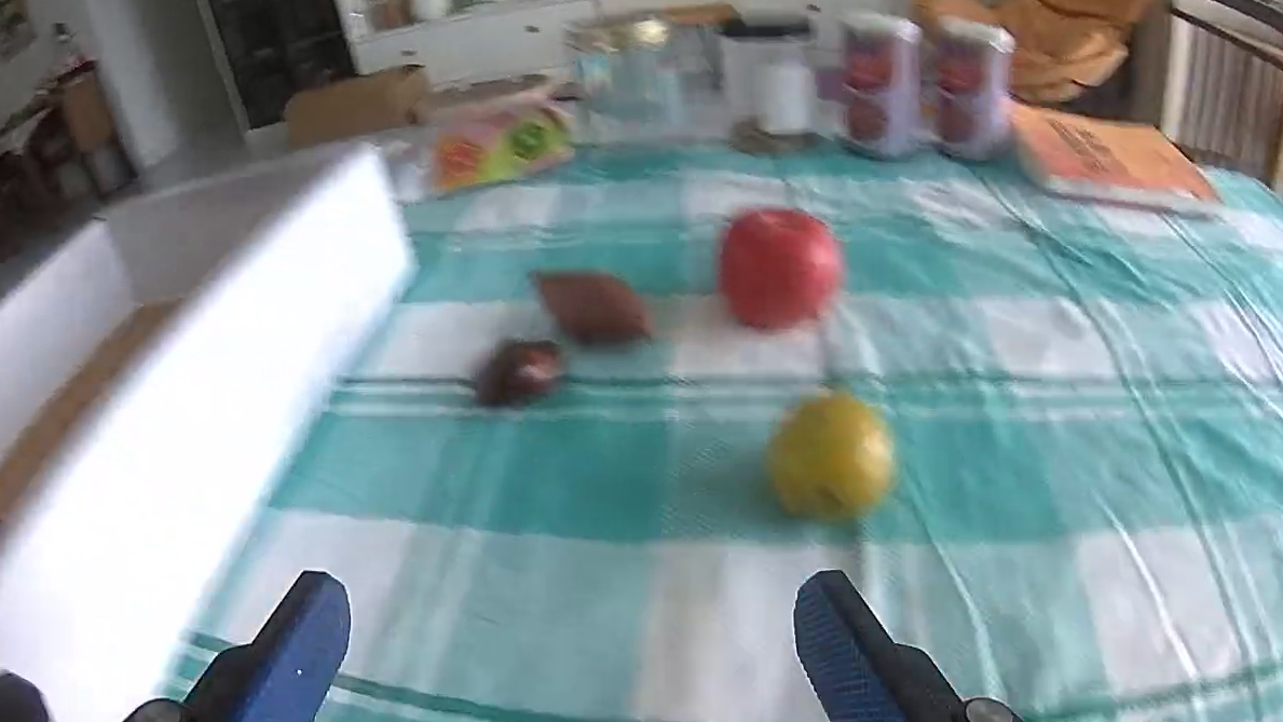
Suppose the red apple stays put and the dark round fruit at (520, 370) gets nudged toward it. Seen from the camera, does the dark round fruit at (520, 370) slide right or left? Right.
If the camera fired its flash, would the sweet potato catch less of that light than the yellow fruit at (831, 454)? Yes.
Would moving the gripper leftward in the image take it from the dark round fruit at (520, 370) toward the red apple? No.
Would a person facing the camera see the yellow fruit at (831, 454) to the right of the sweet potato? No.
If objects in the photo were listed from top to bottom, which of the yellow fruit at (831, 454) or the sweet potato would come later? The yellow fruit.
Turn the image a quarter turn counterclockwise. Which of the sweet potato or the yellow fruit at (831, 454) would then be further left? The sweet potato.
